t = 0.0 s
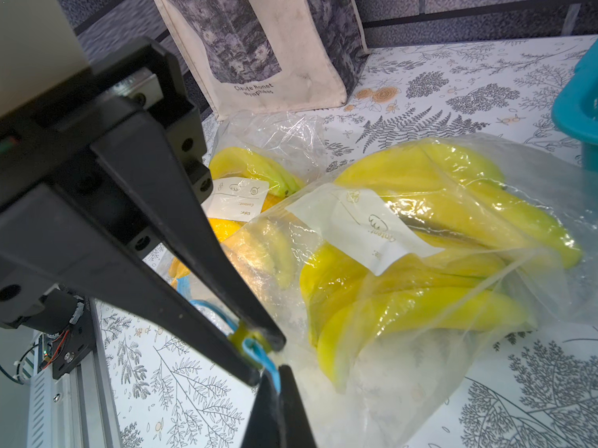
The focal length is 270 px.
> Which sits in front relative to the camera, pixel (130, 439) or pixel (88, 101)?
pixel (88, 101)
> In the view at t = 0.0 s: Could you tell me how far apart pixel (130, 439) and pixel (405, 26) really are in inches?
29.1 inches
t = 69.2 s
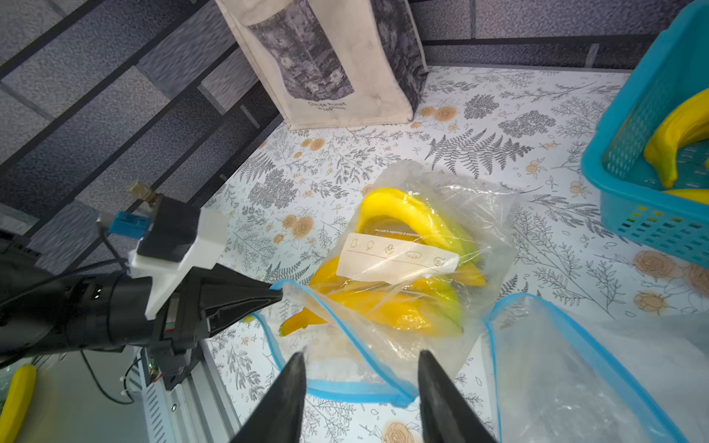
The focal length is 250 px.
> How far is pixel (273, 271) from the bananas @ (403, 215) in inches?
10.7 inches
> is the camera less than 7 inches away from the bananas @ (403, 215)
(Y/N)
N
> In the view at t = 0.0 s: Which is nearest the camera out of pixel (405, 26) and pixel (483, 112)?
pixel (483, 112)
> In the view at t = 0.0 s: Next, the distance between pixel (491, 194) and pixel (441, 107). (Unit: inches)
8.9 inches
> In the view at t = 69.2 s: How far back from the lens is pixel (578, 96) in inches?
15.5 inches
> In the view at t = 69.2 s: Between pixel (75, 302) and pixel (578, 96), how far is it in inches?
25.7 inches
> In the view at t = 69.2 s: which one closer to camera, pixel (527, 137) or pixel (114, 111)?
pixel (527, 137)
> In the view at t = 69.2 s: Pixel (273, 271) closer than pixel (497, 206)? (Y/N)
N
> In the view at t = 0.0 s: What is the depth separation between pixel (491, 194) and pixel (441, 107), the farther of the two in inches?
7.0 inches
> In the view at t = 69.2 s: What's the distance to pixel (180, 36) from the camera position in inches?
22.0 inches
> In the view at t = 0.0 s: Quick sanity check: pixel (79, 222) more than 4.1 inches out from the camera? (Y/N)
N
